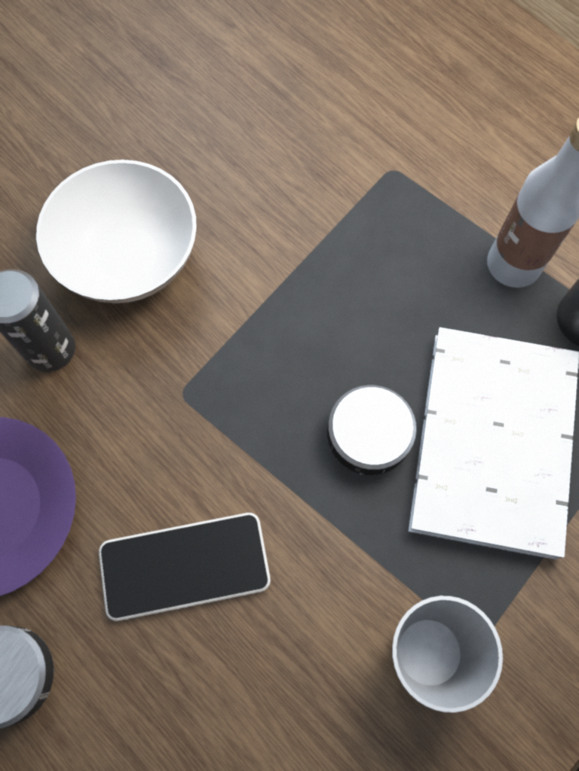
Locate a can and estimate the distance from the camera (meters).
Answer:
[371, 430], 0.737 meters

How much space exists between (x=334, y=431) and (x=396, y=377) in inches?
4.03

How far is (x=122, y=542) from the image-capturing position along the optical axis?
2.388 feet

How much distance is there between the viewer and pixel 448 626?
2.308 ft

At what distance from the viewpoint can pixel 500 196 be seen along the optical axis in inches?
34.00

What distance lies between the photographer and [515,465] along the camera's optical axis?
739 millimetres

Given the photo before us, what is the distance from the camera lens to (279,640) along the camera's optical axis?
2.321ft

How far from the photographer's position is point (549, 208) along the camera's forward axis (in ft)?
2.26

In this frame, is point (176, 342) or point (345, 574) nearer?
point (345, 574)

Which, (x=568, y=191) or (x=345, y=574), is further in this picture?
(x=345, y=574)

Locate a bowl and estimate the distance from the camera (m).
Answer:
(117,231), 0.842 m

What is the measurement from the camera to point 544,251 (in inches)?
29.55

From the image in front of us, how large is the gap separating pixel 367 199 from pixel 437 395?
24.9cm

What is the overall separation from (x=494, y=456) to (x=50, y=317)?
0.44 meters

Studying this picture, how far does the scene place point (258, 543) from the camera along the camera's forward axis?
728mm

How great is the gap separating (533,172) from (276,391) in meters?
0.32

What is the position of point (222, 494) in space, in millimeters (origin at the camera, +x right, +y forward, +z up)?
(-66, 752, -107)

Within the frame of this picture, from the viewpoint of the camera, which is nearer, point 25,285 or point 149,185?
point 25,285

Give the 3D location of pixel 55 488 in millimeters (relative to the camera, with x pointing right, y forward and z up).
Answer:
(-227, 741, -100)
